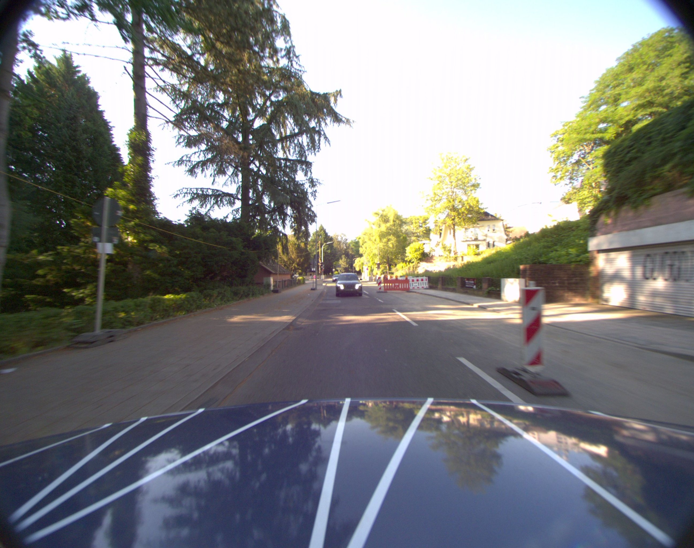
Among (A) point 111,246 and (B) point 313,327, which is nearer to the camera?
(A) point 111,246

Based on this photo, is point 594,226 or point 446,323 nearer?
point 446,323

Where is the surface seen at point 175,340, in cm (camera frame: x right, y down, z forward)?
(-412, 152, 581)

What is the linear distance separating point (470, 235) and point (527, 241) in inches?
1025

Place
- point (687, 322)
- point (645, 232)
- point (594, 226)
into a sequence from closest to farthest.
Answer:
point (687, 322) < point (645, 232) < point (594, 226)

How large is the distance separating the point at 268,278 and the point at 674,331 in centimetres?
1848

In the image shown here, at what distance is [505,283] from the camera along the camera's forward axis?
11.6 meters

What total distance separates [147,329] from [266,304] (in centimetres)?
616

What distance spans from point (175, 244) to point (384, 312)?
27.6 feet

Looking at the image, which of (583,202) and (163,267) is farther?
(583,202)

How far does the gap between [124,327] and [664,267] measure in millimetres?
15309

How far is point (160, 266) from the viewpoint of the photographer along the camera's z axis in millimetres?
8527

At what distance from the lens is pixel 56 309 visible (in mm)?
8663

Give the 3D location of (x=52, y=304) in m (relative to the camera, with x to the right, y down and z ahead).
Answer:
(-10.39, 0.96, 8.55)

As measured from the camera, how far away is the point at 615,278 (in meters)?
8.82

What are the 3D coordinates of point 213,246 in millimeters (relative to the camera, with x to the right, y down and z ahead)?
(-5689, -1275, 10303)

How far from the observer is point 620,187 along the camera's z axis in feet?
28.5

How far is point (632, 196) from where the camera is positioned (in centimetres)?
834

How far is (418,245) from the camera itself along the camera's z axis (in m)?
41.6

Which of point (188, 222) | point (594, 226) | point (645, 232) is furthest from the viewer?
point (188, 222)

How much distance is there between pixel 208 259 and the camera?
34.5 ft

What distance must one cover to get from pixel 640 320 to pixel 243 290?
15345 millimetres

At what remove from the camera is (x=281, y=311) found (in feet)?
34.6
